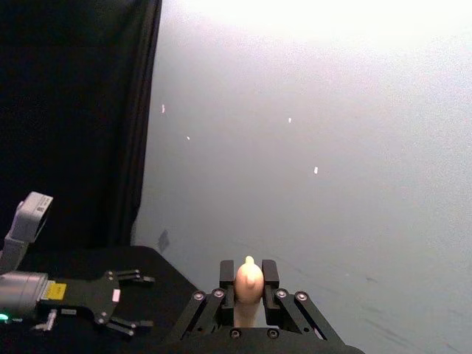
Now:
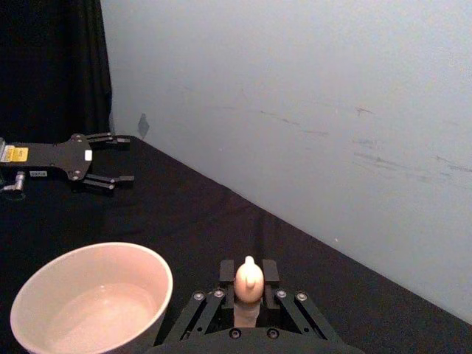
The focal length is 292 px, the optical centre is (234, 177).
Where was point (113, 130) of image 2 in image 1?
[133, 238]
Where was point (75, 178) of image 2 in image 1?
[100, 321]
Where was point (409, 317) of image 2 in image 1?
out of view
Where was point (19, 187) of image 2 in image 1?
[49, 327]
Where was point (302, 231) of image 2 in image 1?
out of view
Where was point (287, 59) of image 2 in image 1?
[304, 217]
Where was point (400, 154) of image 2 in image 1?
[410, 332]
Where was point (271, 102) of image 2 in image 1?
[286, 251]
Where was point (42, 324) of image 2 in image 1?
out of view
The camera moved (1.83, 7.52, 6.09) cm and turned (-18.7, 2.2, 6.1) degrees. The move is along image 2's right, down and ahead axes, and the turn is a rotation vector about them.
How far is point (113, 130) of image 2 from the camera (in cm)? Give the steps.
Same point in image 1: (133, 238)
Lens distortion: small
Without the rotation = (133, 238) rotated by (18.7, -2.2, -6.1) degrees = (124, 153)
Shift in y = 153 - 130 = 23 px
Pixels from centre = 153 - 177 = -24 px
Depth = (focal length * move down - pixels from centre * move ahead) / shift = (292 * 7.52 - (-24) * 6.09) / 23 = (2195.84 - (-146.16)) / 23 = 2342 / 23 = 101.8 cm
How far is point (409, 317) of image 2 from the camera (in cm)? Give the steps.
Same point in image 1: out of view, so can't triangulate
Estimated depth: about 34.6 cm
